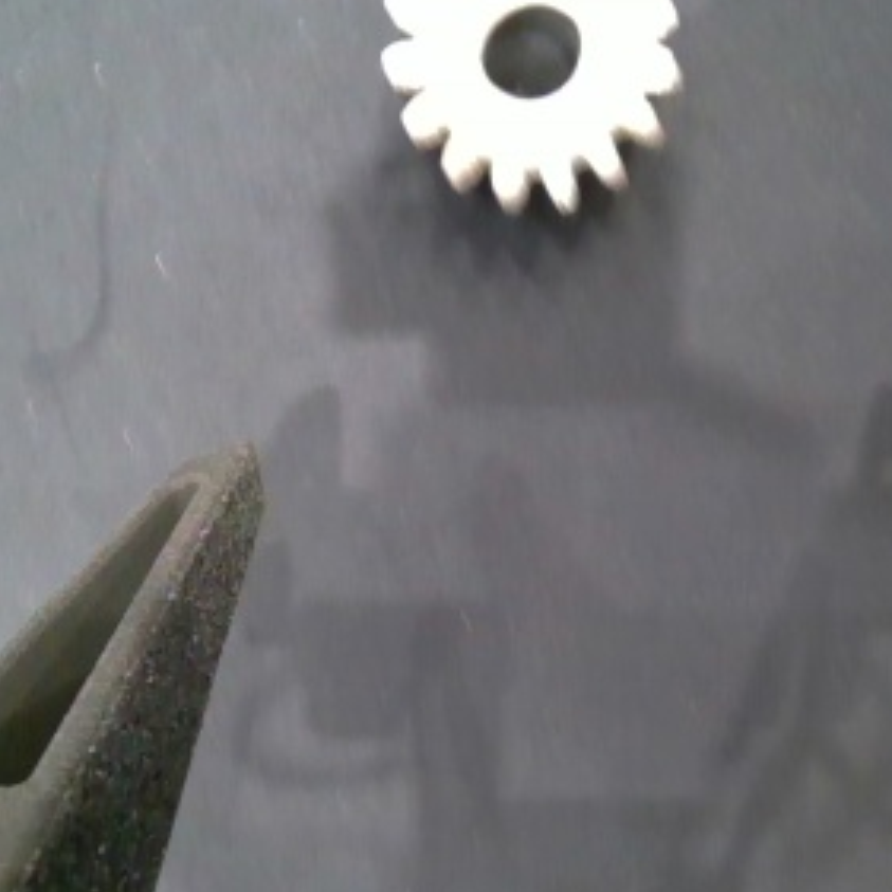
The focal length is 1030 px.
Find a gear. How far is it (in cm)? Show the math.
Location: (528, 122)
Edge pixels: (392, 80), (677, 80)
Size in pixels = 677 − 392 = 285 px
Physical size ≈ 4.1 cm
Distance from the camera = focal length × physical size / size in pixels = 1030 × 4.1 / 285 = 14.8 cm
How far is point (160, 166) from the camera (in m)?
0.173
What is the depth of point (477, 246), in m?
0.179
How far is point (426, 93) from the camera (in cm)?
14.8
